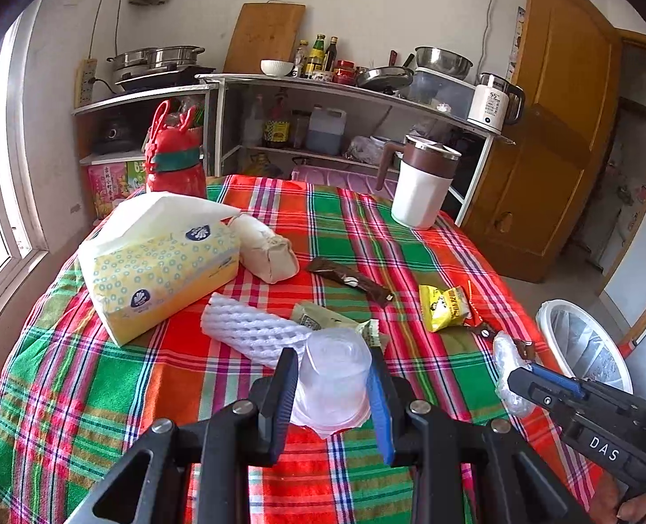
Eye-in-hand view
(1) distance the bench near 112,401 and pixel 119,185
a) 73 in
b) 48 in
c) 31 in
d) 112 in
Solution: b)
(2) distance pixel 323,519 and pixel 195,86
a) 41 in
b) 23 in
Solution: a)
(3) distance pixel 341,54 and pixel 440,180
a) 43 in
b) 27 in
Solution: a)
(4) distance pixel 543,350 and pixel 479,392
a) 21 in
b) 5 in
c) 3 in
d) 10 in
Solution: b)
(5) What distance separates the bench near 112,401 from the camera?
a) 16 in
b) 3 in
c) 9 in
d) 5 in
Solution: d)
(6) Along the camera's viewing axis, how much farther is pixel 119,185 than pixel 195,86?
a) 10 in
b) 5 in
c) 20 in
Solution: a)
